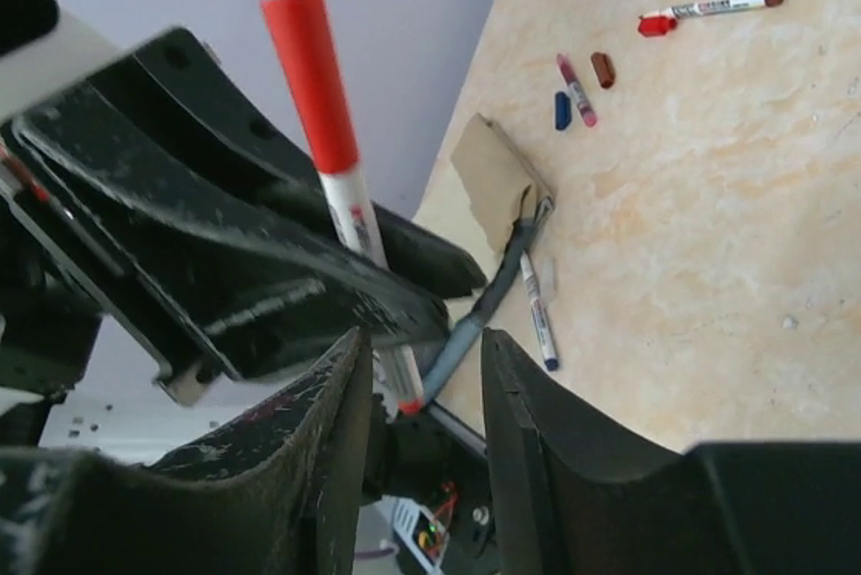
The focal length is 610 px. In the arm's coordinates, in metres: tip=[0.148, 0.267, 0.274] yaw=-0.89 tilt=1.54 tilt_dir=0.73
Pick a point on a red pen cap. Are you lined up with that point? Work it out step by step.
Red pen cap: pixel (294, 14)
Going straight down, the gripper lands at: (428, 347)
Error right in the image ≈ 0.037 m, ignoring height (the point only appears left of the landing spot because of the viewpoint)
Error up in the image ≈ 0.039 m
Image right, in the arm's axes = (cos(yaw), sin(yaw)) = (cos(-0.89), sin(-0.89)) = (0.629, -0.777)
Image up, in the arm's axes = (-sin(yaw), cos(yaw)) = (0.777, 0.629)
Move = error right * image right + error up * image up = 0.037 * (0.629, -0.777) + 0.039 * (0.777, 0.629) = (0.054, -0.004) m
Goal = tip + move = (0.148, 0.267) + (0.054, -0.004) = (0.202, 0.263) m
Distance to move = sqrt(0.054^2 + (-0.004)^2) = 0.054 m
Lined up (within 0.02 m)? 0.054 >= 0.02, so no
